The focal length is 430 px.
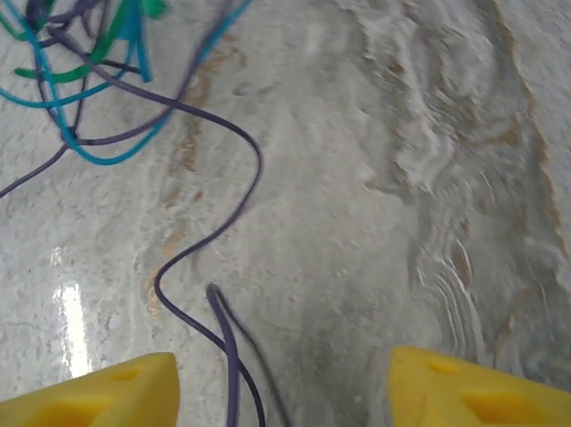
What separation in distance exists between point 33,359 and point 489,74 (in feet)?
0.650

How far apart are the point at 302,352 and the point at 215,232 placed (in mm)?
51

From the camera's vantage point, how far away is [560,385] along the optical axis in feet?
0.450

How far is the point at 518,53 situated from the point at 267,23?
10.3cm

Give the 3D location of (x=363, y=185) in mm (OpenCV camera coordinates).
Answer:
(28, -10, 158)

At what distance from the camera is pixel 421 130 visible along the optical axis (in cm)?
16.4

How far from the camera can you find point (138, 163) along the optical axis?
0.163 metres

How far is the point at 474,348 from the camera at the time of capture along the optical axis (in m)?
0.141

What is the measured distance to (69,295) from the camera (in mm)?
150

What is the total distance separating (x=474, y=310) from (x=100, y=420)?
121mm

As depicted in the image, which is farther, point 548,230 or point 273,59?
point 273,59

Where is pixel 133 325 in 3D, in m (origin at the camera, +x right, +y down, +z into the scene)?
(-0.052, 0.038, 0.146)

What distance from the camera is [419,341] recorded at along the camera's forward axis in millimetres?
142

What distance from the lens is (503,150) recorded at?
0.160m

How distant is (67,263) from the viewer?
0.153m

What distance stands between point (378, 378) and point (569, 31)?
15.7cm

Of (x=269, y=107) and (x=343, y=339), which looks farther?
(x=269, y=107)

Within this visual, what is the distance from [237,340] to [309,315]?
0.025m

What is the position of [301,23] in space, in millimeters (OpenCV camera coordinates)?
(7, -80, 179)

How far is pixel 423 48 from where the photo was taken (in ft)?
0.570
